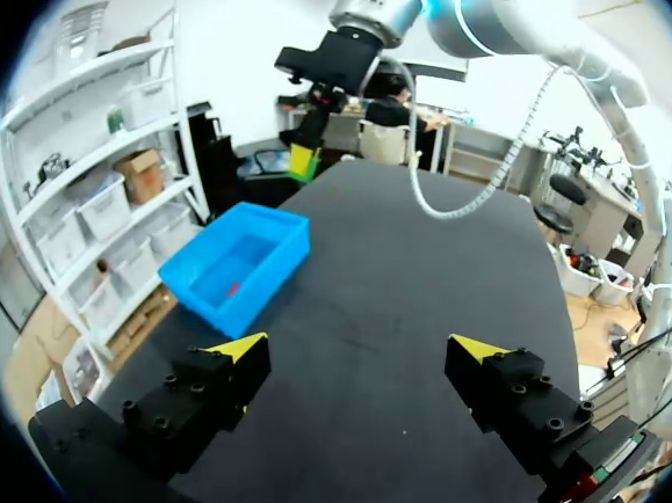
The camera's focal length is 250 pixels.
The depth of the spot at (240,70) is 1628 mm.
Comparing how far the spot at (216,204) and the box at (237,270) are from the camera, the nearer is the box at (237,270).
From the lens, the spot at (300,358) is about 292 mm away.
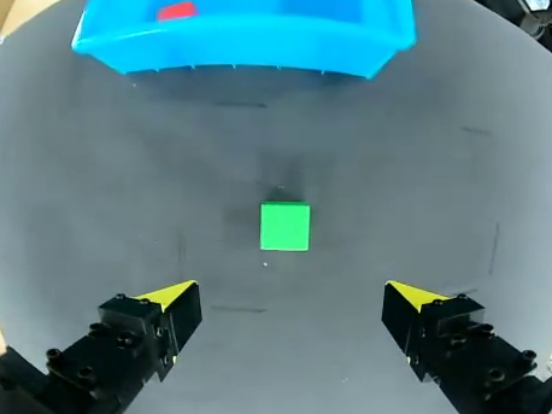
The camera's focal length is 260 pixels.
The depth of the red cube at (175,11) is 140 mm.
Comparing how far the blue box at (247,40) and the spot at (215,123) are from the camera, the nearer is the blue box at (247,40).
From the lens, the green cube at (286,226) is about 156 mm away.
